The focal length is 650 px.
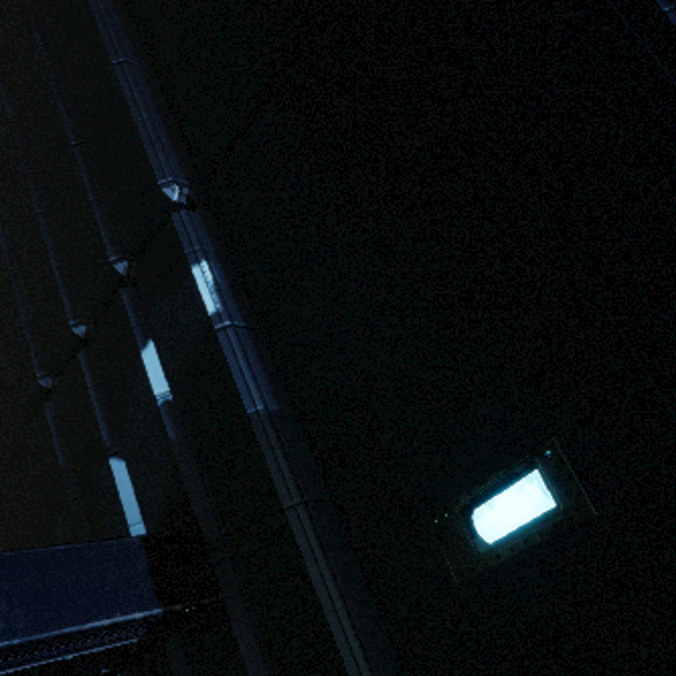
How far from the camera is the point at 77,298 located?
257 inches

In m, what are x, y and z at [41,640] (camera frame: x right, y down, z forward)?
(-1.76, 1.79, 3.55)

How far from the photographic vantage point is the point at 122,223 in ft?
19.9

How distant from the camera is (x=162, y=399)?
5412 mm

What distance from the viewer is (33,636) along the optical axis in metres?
3.51

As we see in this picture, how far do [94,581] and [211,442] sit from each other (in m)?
1.33

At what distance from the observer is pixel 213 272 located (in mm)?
5261

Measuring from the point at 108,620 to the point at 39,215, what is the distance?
4945 millimetres

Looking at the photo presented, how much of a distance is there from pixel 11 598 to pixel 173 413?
2.04 m

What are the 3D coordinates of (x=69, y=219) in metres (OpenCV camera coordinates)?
(-2.70, -1.11, 6.78)

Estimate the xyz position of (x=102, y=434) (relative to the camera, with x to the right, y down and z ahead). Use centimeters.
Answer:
(-222, 94, 599)

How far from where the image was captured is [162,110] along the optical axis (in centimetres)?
632

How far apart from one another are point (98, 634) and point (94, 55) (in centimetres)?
531

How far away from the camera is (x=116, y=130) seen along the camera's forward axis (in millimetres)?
6264

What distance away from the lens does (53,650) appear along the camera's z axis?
13.0ft

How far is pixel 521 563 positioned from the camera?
3.28 meters

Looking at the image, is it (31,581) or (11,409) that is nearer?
(31,581)

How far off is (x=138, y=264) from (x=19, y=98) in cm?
344

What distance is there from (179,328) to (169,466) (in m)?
1.12
